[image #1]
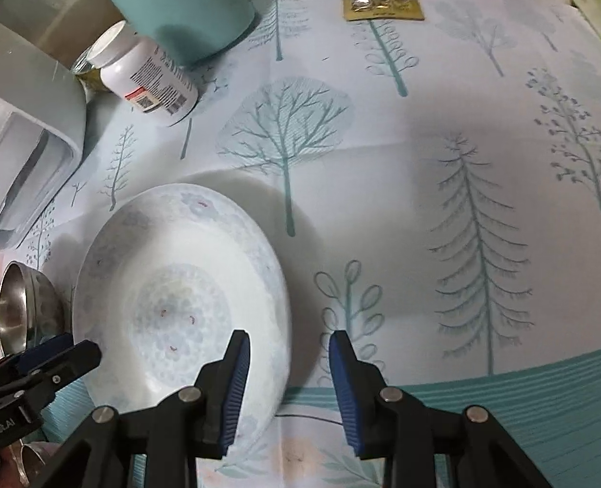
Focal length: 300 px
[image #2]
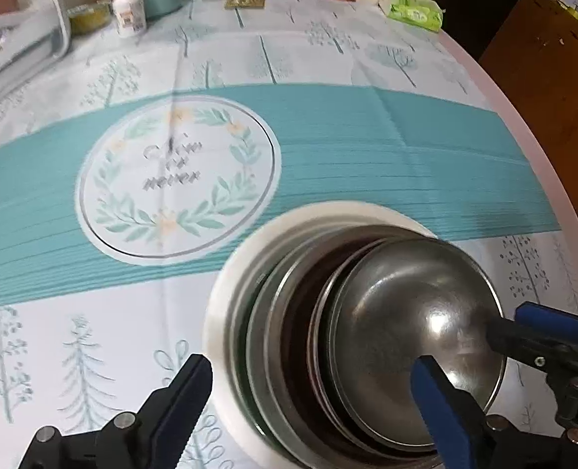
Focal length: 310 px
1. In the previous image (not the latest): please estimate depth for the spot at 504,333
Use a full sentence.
The distance from the camera to the spot at 504,333 is 13.0 cm.
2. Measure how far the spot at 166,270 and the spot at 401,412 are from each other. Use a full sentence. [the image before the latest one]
The segment joining the spot at 166,270 and the spot at 401,412 has a length of 17.8 cm.
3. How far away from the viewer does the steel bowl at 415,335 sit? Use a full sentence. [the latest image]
The distance between the lens and the steel bowl at 415,335 is 13.8 cm.
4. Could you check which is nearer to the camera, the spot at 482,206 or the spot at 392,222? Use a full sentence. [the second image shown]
Between the spot at 482,206 and the spot at 392,222, the one that comes first in depth is the spot at 392,222.
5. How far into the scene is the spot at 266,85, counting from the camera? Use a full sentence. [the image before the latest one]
The camera sees the spot at 266,85 at a depth of 20.8 cm.
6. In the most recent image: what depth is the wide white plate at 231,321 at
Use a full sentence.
From the lens, the wide white plate at 231,321 is about 19.5 cm away.
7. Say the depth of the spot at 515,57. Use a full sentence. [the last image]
From the lens, the spot at 515,57 is about 129.7 cm away.
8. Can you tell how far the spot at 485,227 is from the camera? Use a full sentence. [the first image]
In camera coordinates, the spot at 485,227 has a depth of 14.6 cm.
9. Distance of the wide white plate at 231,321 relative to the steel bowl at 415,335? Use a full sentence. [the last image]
The direct distance between the steel bowl at 415,335 and the wide white plate at 231,321 works out to 11.7 cm.
